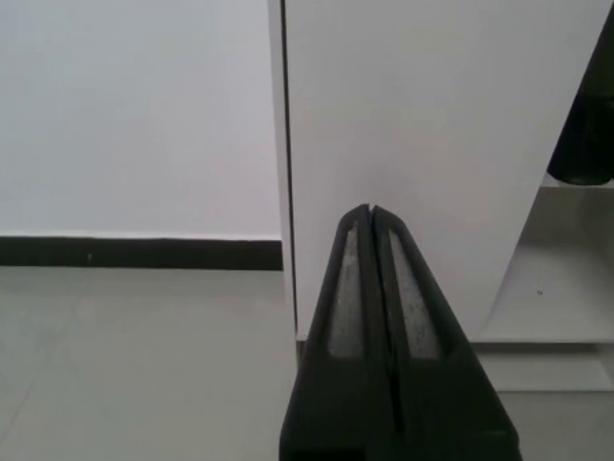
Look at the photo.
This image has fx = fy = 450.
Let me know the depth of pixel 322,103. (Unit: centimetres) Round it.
38

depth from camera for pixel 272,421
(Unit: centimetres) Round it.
67

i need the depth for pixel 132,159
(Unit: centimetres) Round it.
75

